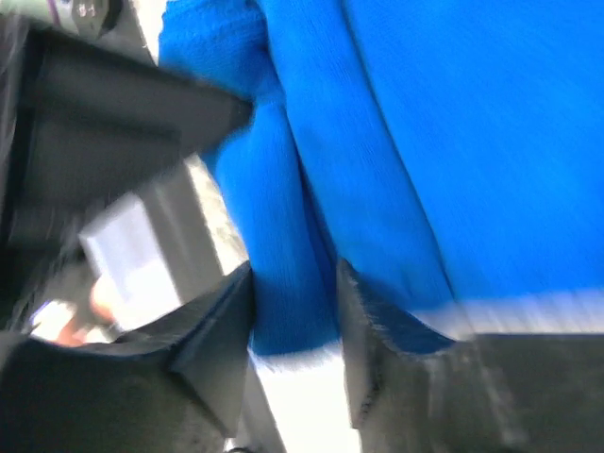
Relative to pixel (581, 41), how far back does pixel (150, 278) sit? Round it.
36 cm.
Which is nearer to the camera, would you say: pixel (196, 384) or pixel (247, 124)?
Pixel (196, 384).
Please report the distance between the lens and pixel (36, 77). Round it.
12 cm.
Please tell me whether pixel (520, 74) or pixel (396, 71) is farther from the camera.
Pixel (396, 71).
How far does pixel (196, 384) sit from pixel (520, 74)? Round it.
11 cm.
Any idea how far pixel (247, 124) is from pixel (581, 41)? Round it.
11 cm.
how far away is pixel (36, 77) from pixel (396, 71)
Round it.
12 cm.
